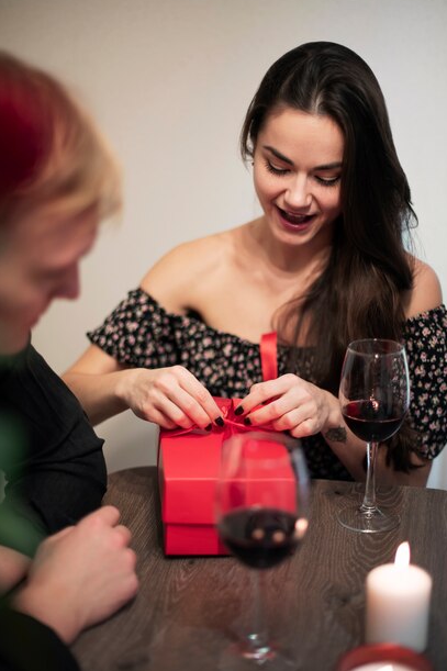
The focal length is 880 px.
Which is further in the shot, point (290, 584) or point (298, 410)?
point (298, 410)

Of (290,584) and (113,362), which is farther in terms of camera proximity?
(113,362)

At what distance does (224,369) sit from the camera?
6.03 ft

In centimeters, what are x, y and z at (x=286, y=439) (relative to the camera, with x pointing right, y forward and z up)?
(7, 101, -12)

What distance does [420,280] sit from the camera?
1.80m

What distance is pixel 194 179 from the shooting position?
2498 millimetres

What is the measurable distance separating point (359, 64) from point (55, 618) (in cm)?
116

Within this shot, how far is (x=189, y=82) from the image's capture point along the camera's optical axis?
2.43m

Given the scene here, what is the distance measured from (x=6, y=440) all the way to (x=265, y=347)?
1.76 ft

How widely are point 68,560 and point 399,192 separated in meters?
1.02

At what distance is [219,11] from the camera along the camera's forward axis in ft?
7.75

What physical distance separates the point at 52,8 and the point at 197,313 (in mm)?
1097

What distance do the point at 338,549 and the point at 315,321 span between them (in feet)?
2.20

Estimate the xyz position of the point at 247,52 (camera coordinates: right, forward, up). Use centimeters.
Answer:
(7, 237, 77)

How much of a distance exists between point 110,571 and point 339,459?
30.1 inches

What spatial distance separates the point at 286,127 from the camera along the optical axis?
1.64 meters

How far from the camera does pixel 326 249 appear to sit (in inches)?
73.9

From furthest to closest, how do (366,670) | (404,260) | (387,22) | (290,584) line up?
1. (387,22)
2. (404,260)
3. (290,584)
4. (366,670)

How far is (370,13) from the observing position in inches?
90.1

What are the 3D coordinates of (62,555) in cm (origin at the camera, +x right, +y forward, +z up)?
(-20, 109, -27)

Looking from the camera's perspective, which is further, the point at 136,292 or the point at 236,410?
the point at 136,292

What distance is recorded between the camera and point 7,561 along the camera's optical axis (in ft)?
3.62

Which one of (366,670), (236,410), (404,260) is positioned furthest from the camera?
(404,260)
